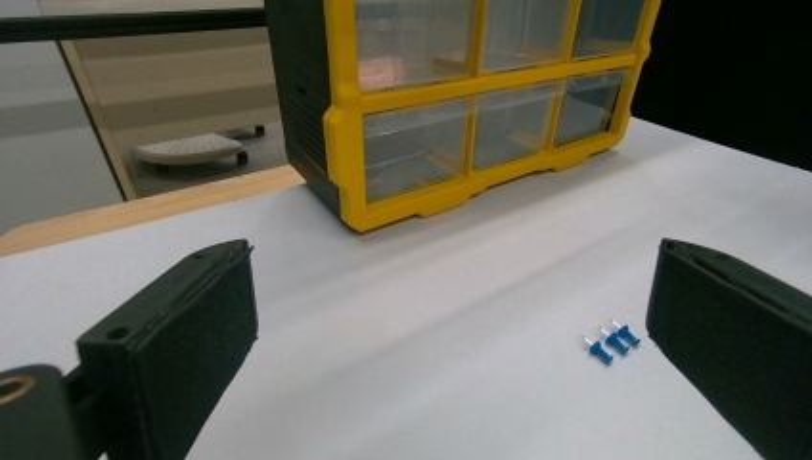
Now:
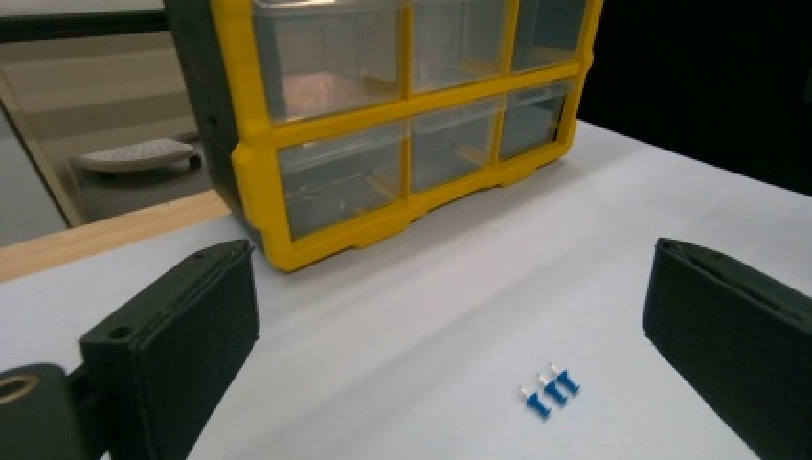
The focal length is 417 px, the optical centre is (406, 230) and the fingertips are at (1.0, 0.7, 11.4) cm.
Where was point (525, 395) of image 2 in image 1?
[588, 343]
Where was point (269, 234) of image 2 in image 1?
[348, 194]
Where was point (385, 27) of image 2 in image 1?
[459, 12]
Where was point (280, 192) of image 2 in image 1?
[362, 155]
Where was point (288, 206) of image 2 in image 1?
[366, 169]
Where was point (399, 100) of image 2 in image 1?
[468, 78]
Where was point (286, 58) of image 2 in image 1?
[364, 41]
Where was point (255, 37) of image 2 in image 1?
[355, 8]
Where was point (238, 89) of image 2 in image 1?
[336, 55]
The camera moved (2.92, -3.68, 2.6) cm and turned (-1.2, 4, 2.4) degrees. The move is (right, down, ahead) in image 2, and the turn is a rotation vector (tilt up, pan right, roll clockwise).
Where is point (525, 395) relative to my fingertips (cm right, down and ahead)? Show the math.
In image 1: (588, 343)
Lens distortion: small
With the camera's turn undone = (588, 343) rotated by (1.2, -4, -2.4) degrees = (558, 324)
Shift in y = 324 - 395 = -71 px
Pixels from centre = 324 - 230 = 94 px
Depth = (focal length * move down - pixels from centre * move ahead) / shift = (417 * (-3.68) - 94 * 2.6) / (-71) = (-1534.56 - 244.4) / (-71) = -1778.96 / (-71) = 25.1 cm
Right of the camera = (x - centre x) * depth / focal length = (525 - 406) * 25.1 / 417 = 7.2 cm
Down from the camera = (y - centre y) * depth / focal length = (395 - 230) * 25.1 / 417 = 9.9 cm
Offset = (right, down, depth) - fingertips = (7.2, 9.9, 25.1) - (1.0, 0.7, 11.4) = (6.2, 9.2, 13.7) cm
Between the fingers? no
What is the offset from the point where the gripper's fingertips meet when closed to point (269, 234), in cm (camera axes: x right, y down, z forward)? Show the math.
In image 1: (348, 194)
Lens distortion: small
With the camera's turn undone = (348, 194) rotated by (1.2, -4, -2.4) degrees = (316, 188)
Shift in x = 316 - 269 = 47 px
Pixels from centre = 316 - 406 = -90 px
Depth = (focal length * move right - pixels from centre * move ahead) / shift = (417 * 2.92 - (-90) * 2.6) / 47 = (1217.64 - (-234)) / 47 = 1451.64 / 47 = 30.9 cm
Right of the camera = (x - centre x) * depth / focal length = (269 - 406) * 30.9 / 417 = -10.2 cm
Down from the camera = (y - centre y) * depth / focal length = (234 - 230) * 30.9 / 417 = 0.3 cm
Offset = (right, down, depth) - fingertips = (-10.2, 0.3, 30.9) - (1.0, 0.7, 11.4) = (-11.2, -0.4, 19.5) cm
Between the fingers? no
